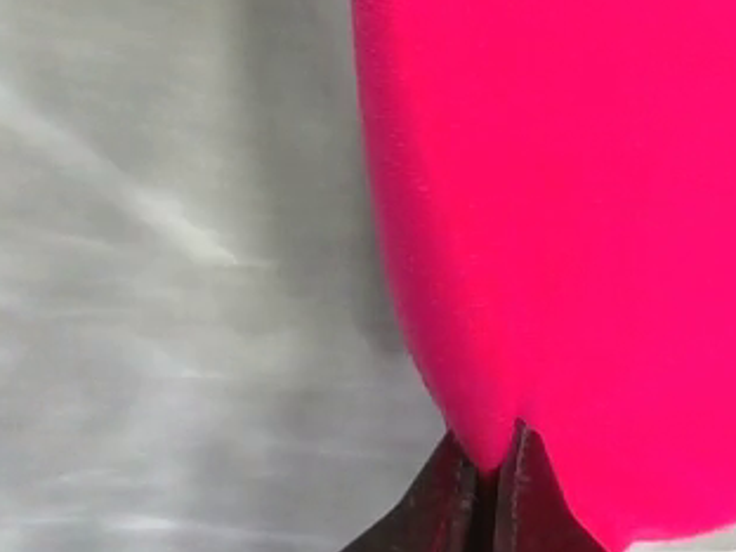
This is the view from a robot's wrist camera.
* **farthest of the surface at (619,548) and the surface at (192,194):** surface at (619,548)
* **distance camera to the surface at (251,329) (cm):** 18.4
* **the surface at (5,508) distance to camera (cm):** 19.3
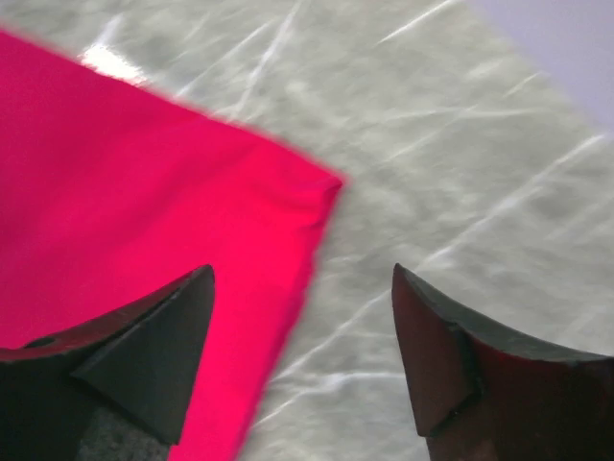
* **farthest of the surface at (24,154) and the surface at (107,425):** surface at (24,154)
* **distance camera to the surface at (149,46) (cm):** 25.0
* **the surface at (160,18) distance to camera (cm):** 24.9
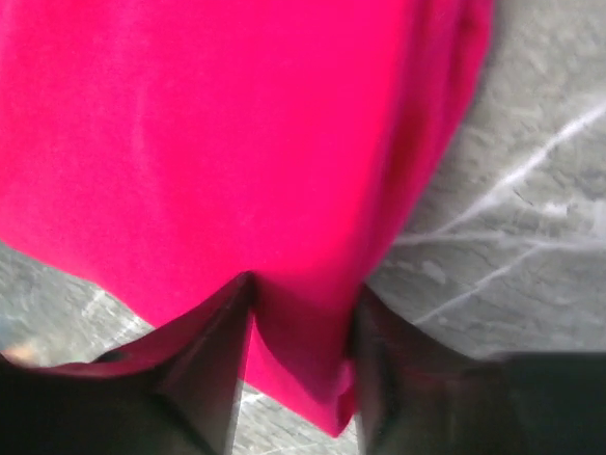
* **farthest of the surface at (507,273) and the surface at (52,319):** surface at (52,319)
* **distance camera to the surface at (553,138) (cm):** 10.1
* **the surface at (8,153) distance to camera (cm):** 19.5
